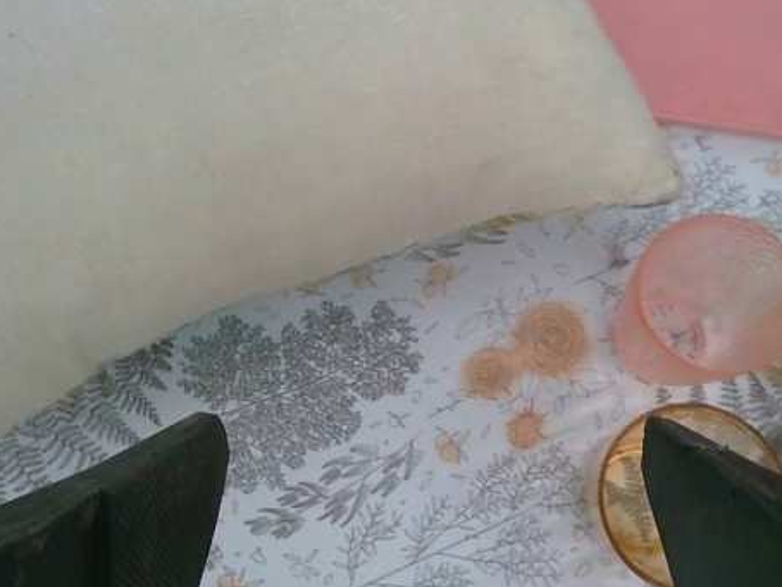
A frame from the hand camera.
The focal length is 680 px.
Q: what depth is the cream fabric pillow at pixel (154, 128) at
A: 0.286 m.
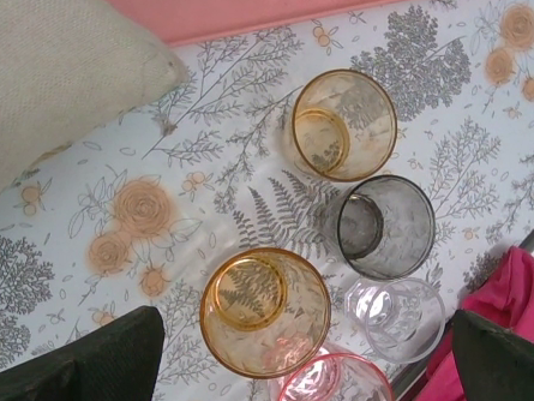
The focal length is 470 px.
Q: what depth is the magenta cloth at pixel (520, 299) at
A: 0.394 m.
